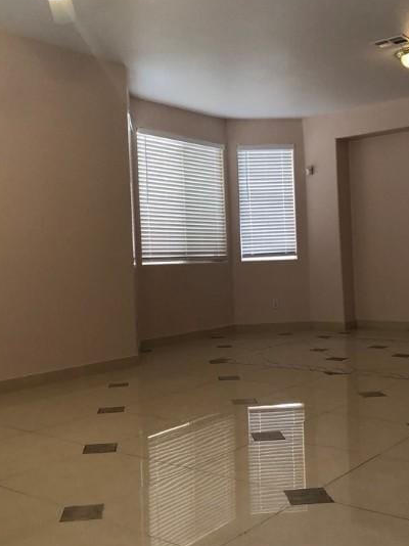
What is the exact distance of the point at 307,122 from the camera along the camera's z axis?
330 inches

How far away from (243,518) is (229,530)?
0.10m

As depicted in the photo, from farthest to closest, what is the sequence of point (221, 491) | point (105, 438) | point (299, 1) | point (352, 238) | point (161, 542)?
point (352, 238) > point (299, 1) > point (105, 438) > point (221, 491) > point (161, 542)

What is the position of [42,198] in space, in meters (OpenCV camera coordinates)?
(-1.34, -0.61, 5.20)

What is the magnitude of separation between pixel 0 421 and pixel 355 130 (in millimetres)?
5712

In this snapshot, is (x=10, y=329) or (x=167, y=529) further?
(x=10, y=329)

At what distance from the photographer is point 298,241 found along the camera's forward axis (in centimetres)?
839

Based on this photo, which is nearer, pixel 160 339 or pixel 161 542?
pixel 161 542

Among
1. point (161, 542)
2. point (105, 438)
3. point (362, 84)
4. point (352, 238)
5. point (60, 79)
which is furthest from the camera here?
point (352, 238)

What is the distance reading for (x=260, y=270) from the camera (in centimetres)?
836

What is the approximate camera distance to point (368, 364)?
5485 millimetres

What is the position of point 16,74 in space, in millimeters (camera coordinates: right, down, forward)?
(-1509, -1601, 5033)

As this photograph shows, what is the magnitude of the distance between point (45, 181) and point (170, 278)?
2548 mm

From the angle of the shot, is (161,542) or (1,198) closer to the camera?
(161,542)

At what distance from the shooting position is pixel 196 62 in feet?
19.2

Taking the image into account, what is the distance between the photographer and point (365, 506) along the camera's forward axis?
2380 mm

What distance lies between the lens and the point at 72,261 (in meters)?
5.41

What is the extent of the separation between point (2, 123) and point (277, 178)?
4.34 metres

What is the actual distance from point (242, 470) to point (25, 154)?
331cm

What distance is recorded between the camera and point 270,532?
2.20m

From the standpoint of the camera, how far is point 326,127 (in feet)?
26.8

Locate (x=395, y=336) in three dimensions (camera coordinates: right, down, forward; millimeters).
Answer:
(2206, 737, 7243)

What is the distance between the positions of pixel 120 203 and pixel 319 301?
3.52 m
